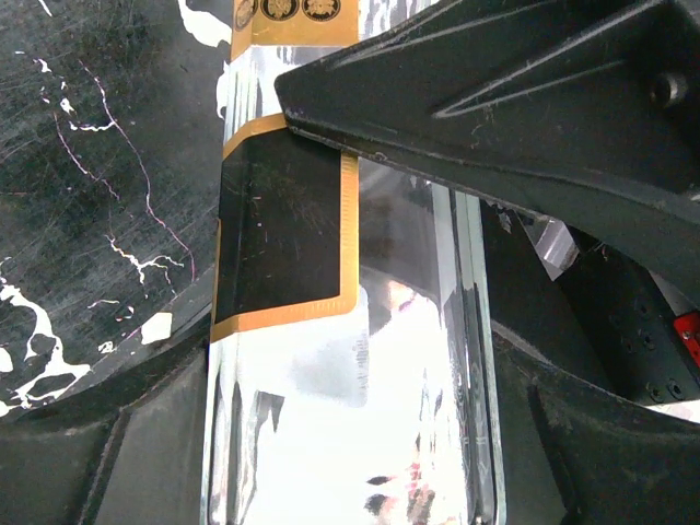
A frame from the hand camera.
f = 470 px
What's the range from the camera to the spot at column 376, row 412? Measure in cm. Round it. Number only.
10

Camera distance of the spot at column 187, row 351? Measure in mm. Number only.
108

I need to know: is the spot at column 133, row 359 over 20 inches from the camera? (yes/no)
No

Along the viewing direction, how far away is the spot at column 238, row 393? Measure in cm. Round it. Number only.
10

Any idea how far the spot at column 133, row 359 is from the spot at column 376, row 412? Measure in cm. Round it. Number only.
18

